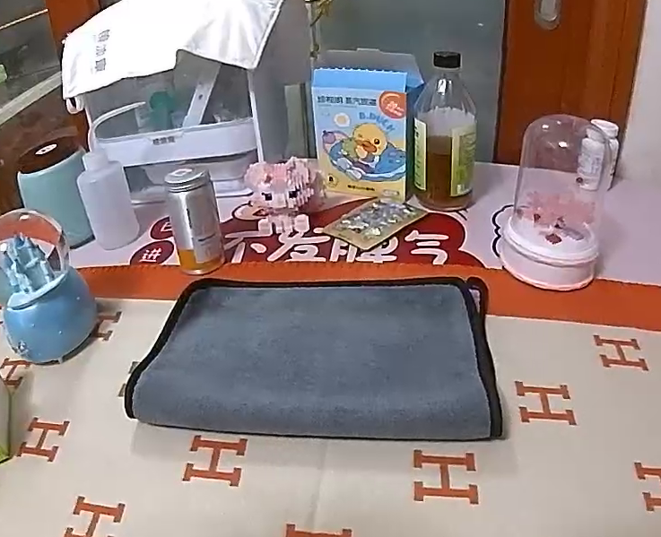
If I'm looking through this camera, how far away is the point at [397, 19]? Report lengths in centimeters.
80.4 cm.
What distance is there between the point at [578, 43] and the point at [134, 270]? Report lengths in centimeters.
67.9 cm.
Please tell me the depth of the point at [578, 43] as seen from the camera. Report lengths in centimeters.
70.9 cm.
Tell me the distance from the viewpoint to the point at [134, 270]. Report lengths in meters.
0.634 m.
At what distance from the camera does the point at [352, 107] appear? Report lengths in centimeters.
66.7 cm.
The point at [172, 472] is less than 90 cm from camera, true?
Yes.
